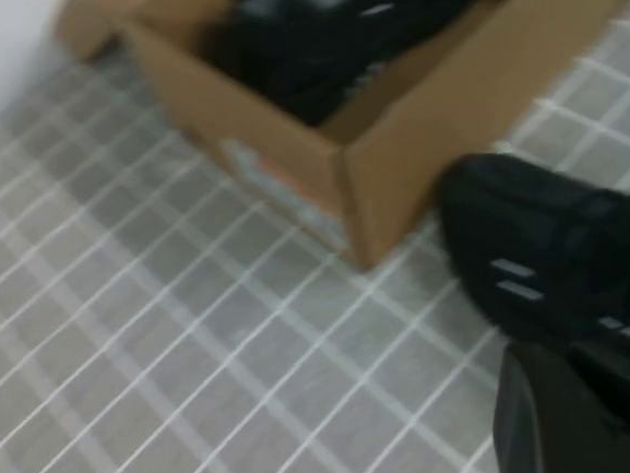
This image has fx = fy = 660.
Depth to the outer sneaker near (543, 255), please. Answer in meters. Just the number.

0.374

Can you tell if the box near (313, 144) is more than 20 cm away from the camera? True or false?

True

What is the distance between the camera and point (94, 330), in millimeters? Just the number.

468

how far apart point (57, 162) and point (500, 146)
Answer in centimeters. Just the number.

36.7

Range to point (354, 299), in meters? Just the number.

0.437

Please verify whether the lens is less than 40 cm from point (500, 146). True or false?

False

